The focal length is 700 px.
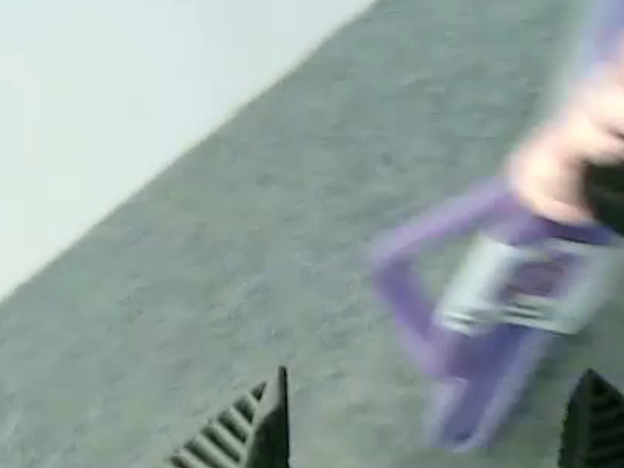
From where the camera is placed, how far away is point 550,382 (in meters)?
0.304

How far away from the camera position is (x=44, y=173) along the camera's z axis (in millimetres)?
499

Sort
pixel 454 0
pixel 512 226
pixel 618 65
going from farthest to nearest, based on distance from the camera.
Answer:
pixel 454 0, pixel 512 226, pixel 618 65

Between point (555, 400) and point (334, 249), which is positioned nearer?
point (555, 400)

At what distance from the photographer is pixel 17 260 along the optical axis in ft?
1.675

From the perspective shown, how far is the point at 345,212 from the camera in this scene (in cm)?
43.2

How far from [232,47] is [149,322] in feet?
0.754

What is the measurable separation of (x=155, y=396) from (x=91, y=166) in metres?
0.201

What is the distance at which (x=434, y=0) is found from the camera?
559 millimetres

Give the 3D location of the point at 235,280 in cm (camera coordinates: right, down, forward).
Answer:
(-4.7, 2.9, 43.0)

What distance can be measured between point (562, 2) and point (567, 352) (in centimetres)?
28.8

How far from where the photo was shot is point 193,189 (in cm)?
51.3

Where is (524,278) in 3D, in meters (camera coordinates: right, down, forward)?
(0.044, 0.009, 0.141)

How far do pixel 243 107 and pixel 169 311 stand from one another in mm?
200

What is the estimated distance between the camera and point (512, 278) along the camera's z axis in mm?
140

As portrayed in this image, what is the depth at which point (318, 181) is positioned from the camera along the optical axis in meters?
0.463

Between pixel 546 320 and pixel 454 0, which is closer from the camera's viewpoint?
pixel 546 320

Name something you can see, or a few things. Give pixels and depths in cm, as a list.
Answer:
- grey carpet (162,306): 43.9 cm
